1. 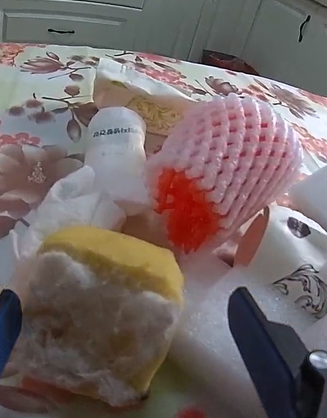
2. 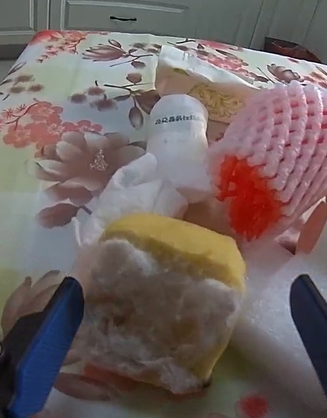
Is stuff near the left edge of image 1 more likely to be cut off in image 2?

no

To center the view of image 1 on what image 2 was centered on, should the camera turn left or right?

left

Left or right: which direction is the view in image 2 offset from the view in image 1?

left

